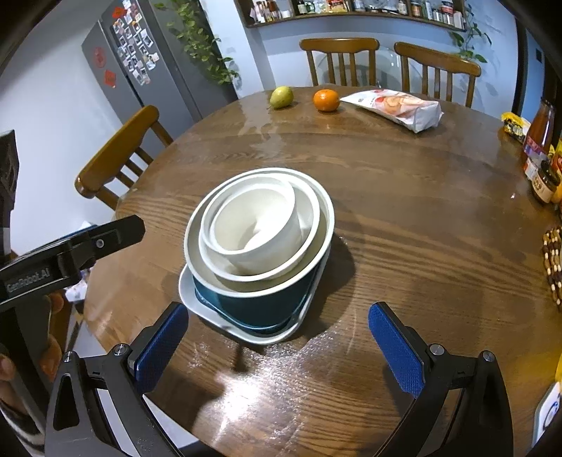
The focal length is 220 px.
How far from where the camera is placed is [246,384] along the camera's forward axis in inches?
6.90

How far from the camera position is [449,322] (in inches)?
6.19

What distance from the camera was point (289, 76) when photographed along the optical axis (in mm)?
1217

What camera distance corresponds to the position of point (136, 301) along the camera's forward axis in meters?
0.260

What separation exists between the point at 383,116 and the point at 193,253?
44.7 centimetres

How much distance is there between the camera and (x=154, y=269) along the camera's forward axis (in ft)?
0.938

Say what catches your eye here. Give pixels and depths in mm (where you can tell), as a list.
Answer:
- small white bowl [256,225]: 209 mm
- table [404,197]: 253 mm
- pear [281,97]: 462 mm
- teal bowl [260,302]
- snack bag [397,107]: 314 mm
- cream bowl [225,271]: 176 mm

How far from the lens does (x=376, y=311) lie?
10.4 cm

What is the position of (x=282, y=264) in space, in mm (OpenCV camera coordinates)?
(2, 18, 159)

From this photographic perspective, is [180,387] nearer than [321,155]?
Yes

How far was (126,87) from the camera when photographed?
36.70 inches

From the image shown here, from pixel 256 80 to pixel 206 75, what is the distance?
13.67 inches

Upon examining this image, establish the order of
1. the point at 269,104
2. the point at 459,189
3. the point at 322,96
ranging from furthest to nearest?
1. the point at 269,104
2. the point at 322,96
3. the point at 459,189

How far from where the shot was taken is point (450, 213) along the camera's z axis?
8.70 inches

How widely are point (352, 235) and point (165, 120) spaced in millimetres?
1505

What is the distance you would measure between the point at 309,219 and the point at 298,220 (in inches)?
0.50

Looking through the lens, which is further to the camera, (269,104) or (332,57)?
(332,57)

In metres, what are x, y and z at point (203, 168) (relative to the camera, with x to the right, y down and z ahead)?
(-0.155, -0.148, 0.407)
